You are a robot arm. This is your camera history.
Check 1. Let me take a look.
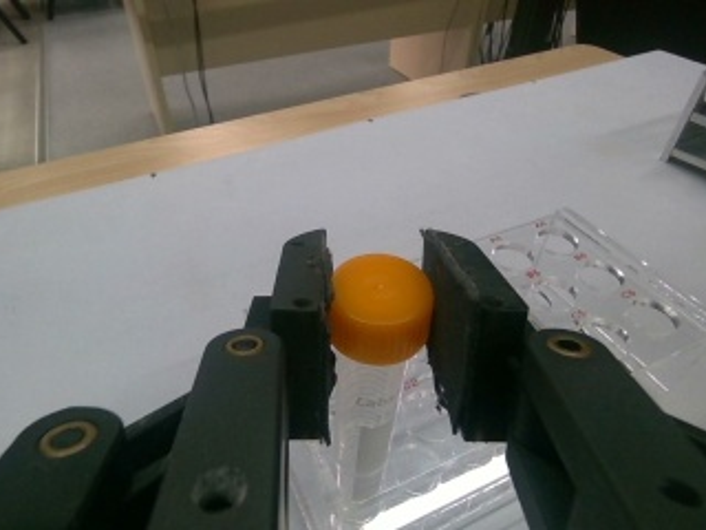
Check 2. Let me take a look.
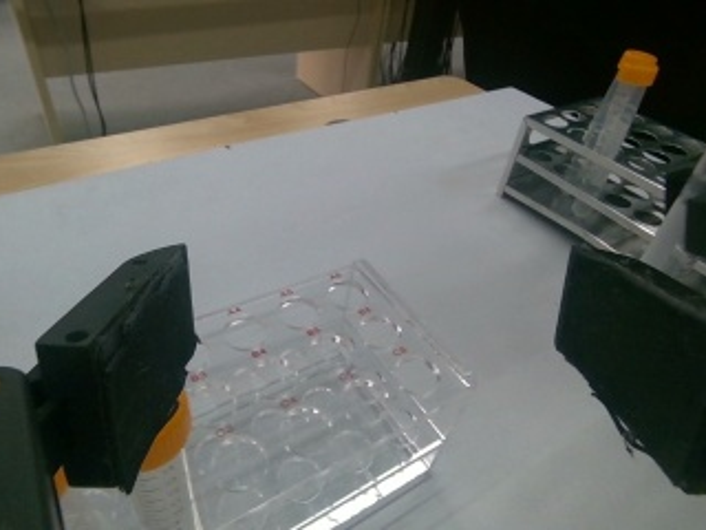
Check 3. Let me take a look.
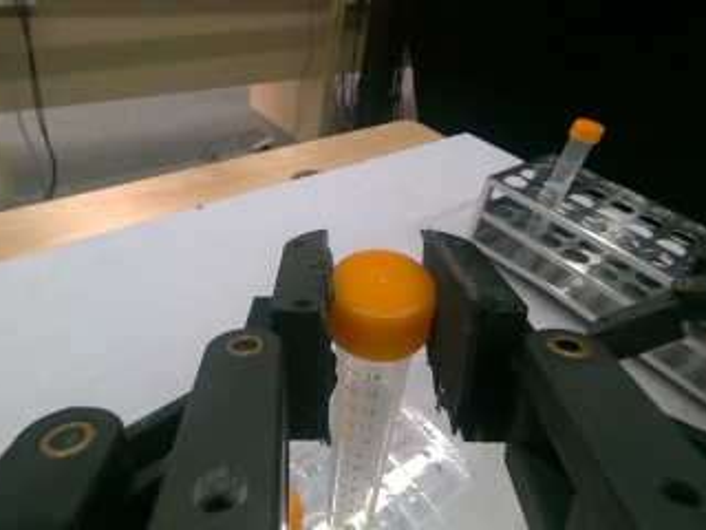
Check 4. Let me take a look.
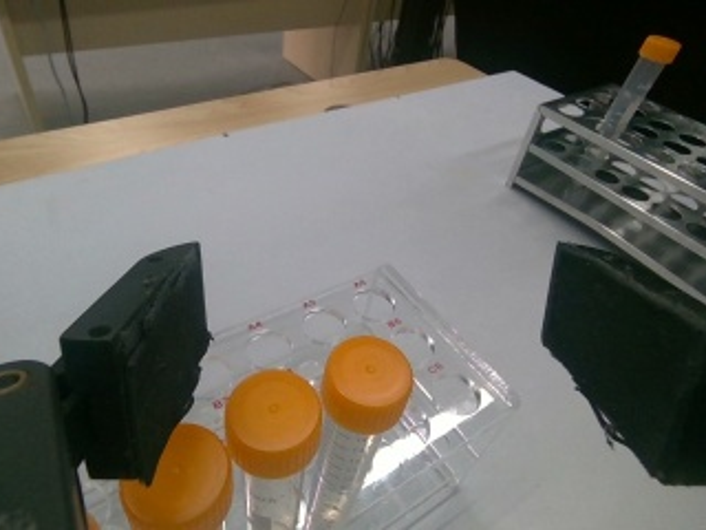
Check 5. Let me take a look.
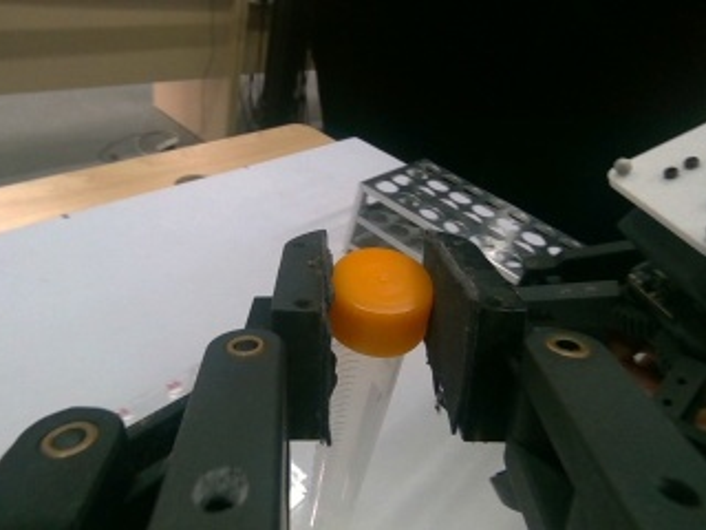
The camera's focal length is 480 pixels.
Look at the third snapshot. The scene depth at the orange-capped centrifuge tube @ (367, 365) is 3.8 inches.
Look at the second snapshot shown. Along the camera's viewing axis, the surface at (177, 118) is 75.2 inches out.
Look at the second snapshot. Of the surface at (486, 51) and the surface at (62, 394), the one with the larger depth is the surface at (486, 51).
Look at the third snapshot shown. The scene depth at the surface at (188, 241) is 15.3 inches.
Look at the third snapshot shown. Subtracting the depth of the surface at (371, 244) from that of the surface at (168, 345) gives -4.8 inches.
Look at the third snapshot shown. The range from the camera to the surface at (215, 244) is 15.4 inches.
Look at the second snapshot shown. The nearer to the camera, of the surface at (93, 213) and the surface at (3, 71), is the surface at (93, 213).
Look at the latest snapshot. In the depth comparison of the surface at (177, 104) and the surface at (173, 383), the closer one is the surface at (173, 383).
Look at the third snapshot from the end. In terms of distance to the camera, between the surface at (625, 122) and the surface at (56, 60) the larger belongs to the surface at (56, 60).
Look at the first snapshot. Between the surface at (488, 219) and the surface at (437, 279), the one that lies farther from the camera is the surface at (488, 219).
